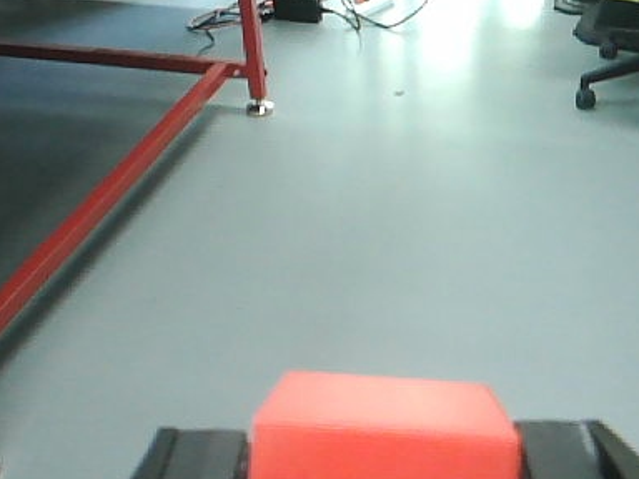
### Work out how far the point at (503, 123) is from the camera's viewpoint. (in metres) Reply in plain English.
I'd estimate 2.3 m.

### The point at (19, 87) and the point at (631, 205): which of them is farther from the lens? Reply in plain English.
The point at (19, 87) is the more distant one.

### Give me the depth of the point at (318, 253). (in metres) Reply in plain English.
Looks like 1.8 m.

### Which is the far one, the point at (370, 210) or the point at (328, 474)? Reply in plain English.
The point at (370, 210) is the more distant one.

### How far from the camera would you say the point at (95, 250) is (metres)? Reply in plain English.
It's 1.9 m away.

